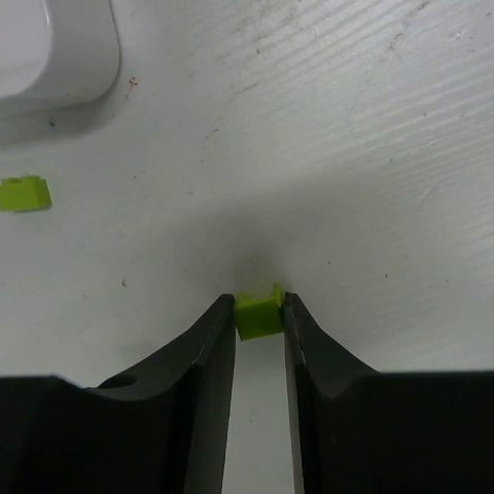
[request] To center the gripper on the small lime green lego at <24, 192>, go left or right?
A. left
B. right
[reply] A. left
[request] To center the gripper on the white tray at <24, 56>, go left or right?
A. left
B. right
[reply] A. left
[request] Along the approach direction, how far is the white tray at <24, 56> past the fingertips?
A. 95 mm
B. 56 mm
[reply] B. 56 mm
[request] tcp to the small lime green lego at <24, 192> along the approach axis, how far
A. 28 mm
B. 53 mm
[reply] A. 28 mm
